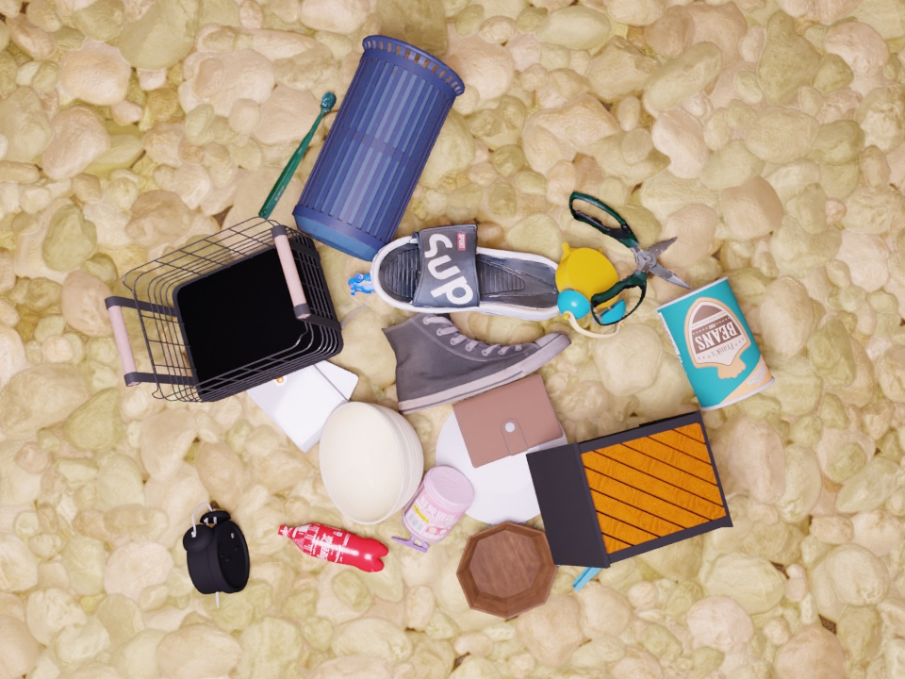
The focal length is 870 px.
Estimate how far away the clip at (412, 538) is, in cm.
112.2
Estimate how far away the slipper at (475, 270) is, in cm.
107.1
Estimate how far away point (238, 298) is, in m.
0.97
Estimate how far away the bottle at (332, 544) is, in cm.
110.3
